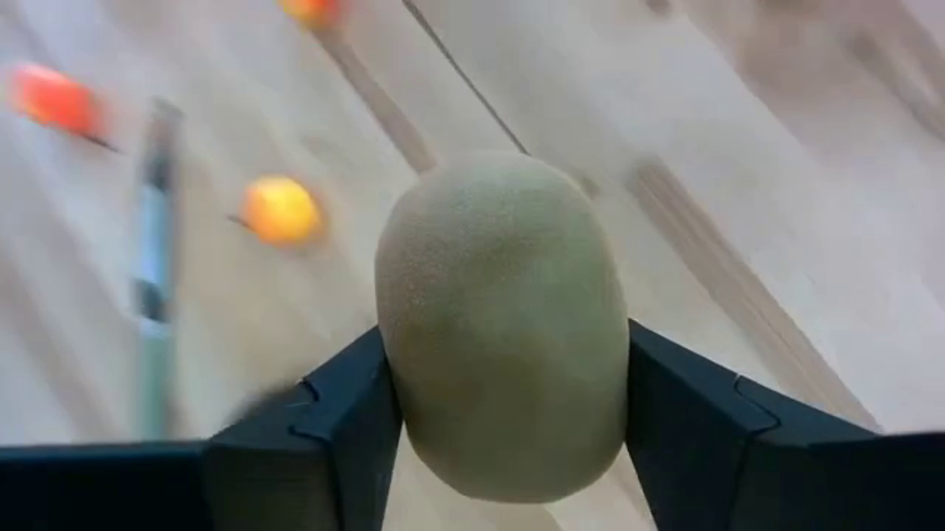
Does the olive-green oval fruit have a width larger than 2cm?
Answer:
yes
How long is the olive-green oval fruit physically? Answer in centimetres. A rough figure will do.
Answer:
6cm
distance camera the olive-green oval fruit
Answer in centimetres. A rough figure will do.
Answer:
8cm
